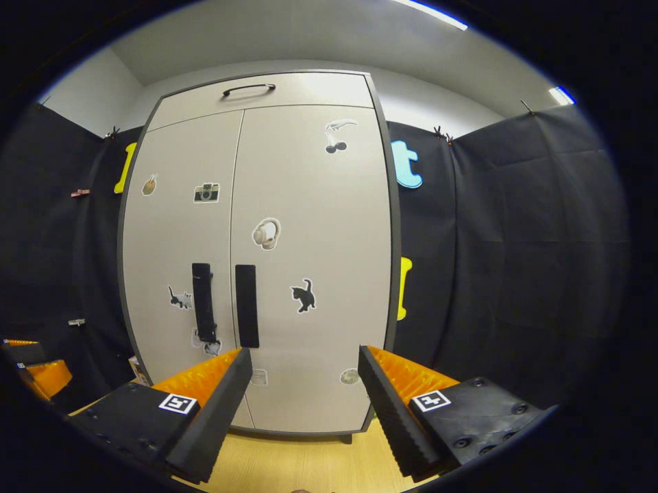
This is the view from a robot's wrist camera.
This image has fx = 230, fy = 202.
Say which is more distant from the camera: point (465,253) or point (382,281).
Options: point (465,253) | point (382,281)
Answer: point (465,253)
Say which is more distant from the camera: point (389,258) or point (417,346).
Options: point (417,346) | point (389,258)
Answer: point (417,346)
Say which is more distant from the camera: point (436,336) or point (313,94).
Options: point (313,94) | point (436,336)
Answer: point (436,336)
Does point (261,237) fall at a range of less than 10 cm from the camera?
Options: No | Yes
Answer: No
